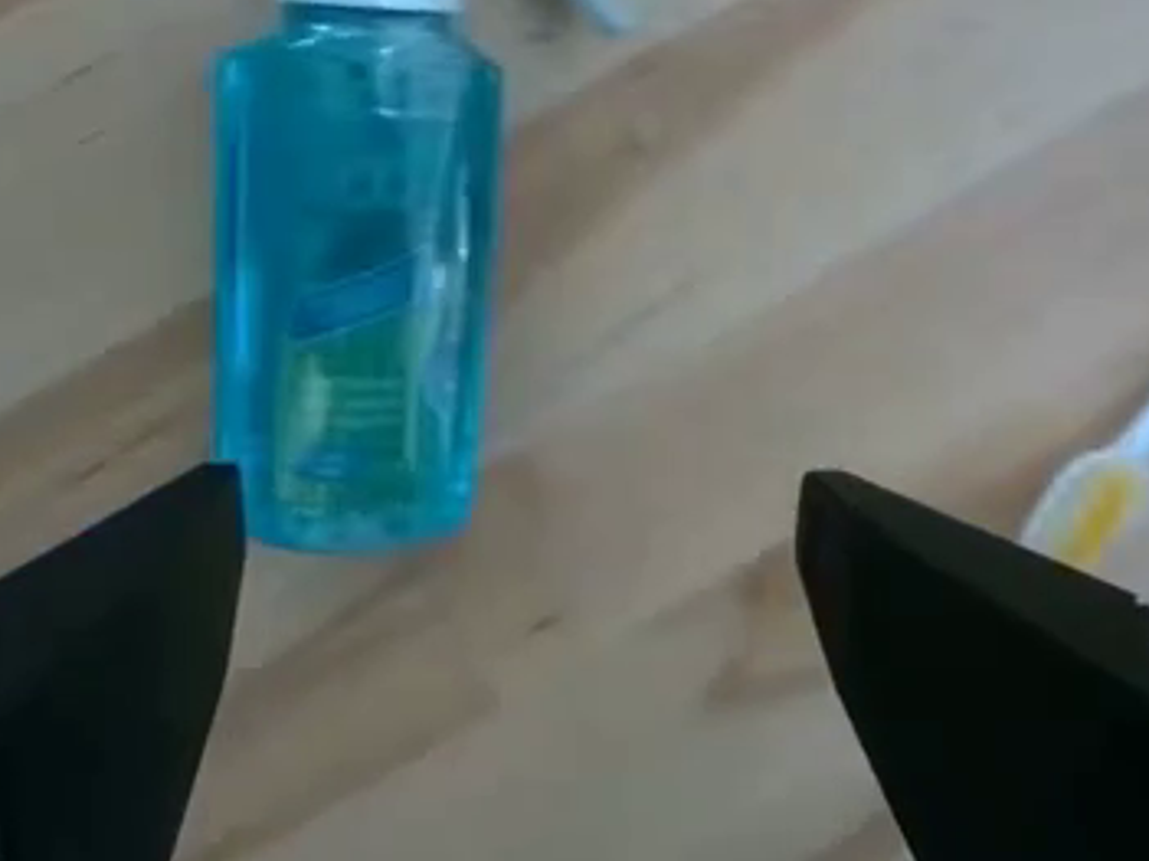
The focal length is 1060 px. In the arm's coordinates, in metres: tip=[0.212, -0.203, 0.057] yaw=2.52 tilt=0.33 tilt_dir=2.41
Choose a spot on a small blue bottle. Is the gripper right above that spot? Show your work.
Small blue bottle: pixel (348, 217)
Going straight down, the gripper lands at: (433, 391)
Offset right in the image ~ -0.010 m
Offset up in the image ~ 0.023 m
Image right, in the arm's axes = (cos(yaw), sin(yaw)) = (cos(2.52), sin(2.52)) = (-0.813, 0.582)
Image up, in the arm's axes = (-sin(yaw), cos(yaw)) = (-0.582, -0.813)
Move = offset right * image right + offset up * image up = -0.010 * (-0.813, 0.582) + 0.023 * (-0.582, -0.813) = (-0.005, -0.025) m
Target = tip + move = (0.212, -0.203) + (-0.005, -0.025) = (0.207, -0.228) m
Length of the move = sqrt((-0.005)**2 + (-0.025)**2) = 0.025 m
Lined up (within 0.02 m)? 0.025 >= 0.02, so no
